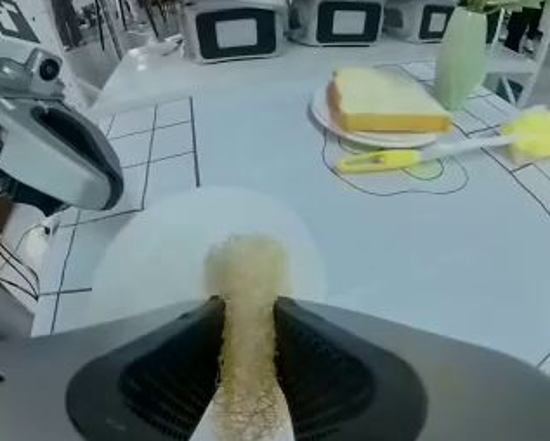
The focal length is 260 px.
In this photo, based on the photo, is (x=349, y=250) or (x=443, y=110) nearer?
(x=349, y=250)

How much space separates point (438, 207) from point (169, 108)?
1.126ft

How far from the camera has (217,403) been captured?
0.12m

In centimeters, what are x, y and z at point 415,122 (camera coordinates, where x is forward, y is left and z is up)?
(22.5, -13.6, 8.9)

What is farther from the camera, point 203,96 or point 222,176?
point 203,96

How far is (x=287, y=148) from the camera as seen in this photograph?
25.8 centimetres

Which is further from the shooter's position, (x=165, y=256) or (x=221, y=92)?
(x=221, y=92)

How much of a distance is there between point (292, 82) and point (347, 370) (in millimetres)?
375

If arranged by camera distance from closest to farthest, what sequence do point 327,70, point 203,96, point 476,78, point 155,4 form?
1. point 476,78
2. point 203,96
3. point 327,70
4. point 155,4

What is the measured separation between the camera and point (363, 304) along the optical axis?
0.16 metres

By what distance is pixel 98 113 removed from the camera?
55.3 centimetres

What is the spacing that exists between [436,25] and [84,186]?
4.179ft

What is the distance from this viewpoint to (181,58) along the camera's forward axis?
0.75 metres

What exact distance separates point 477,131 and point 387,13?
898mm

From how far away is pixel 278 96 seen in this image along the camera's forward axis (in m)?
0.33

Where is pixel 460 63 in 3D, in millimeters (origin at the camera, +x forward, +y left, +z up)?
(243, -225, 174)

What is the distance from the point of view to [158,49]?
2.780 ft

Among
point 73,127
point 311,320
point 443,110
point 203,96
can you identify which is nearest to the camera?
point 311,320

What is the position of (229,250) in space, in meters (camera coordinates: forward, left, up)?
(0.119, 0.020, -0.014)

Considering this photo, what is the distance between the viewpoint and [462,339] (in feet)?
0.47

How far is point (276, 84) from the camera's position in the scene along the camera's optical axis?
0.35 metres

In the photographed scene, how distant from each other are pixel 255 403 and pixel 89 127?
0.719 ft

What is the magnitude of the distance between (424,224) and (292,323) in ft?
0.49
